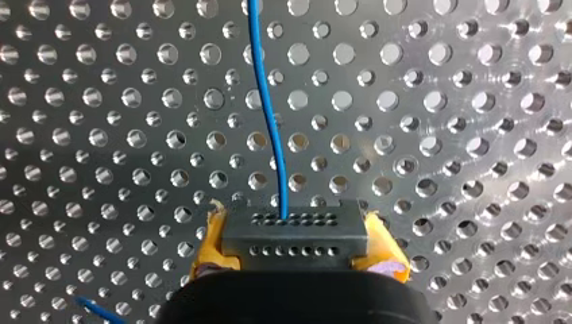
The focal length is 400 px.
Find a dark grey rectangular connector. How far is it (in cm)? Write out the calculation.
Pixel: (312, 240)
Opposite edges: (222, 239), (365, 234)
Size in pixels = sqrt((365 - 222)**2 + (239 - 234)**2) = 143 px
Real size ~ 4.3 cm
Distance = focal length * real size / size in pixels = 400 * 4.3 / 143 = 12.0 cm
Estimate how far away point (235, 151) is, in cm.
19.7
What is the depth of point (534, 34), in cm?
16.6
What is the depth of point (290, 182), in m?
0.20
